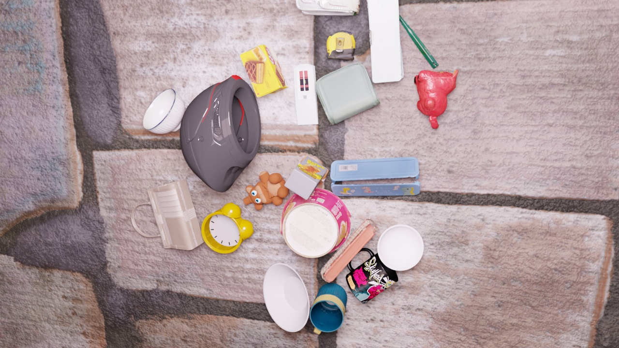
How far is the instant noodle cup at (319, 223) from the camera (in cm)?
108.7
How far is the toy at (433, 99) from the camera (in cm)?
97.0
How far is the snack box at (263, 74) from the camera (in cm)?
103.0
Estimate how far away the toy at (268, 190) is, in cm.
110.4
